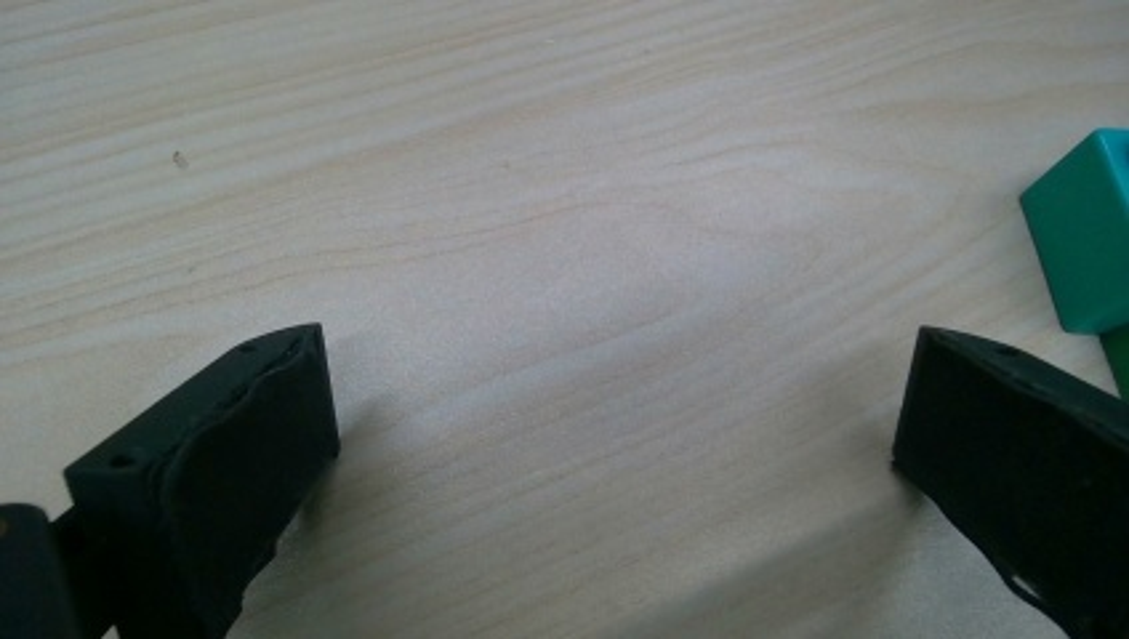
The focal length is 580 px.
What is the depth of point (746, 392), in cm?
10.0
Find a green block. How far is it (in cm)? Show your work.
Position in the image: (1077, 203)
Edges: (1074, 150), (1074, 331)
Size in the image = 331 - 150 = 181 px
Physical size ~ 3.3 cm
Depth = focal length * physical size / size in the image = 580 * 3.3 / 181 = 10.6 cm
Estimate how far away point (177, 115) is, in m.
0.130
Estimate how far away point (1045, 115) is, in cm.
12.8
